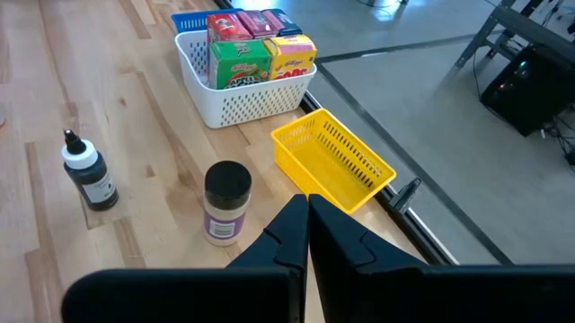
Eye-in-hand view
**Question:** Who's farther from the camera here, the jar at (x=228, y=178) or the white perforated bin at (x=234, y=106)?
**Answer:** white perforated bin

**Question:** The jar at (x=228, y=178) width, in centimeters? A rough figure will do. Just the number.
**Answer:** 4

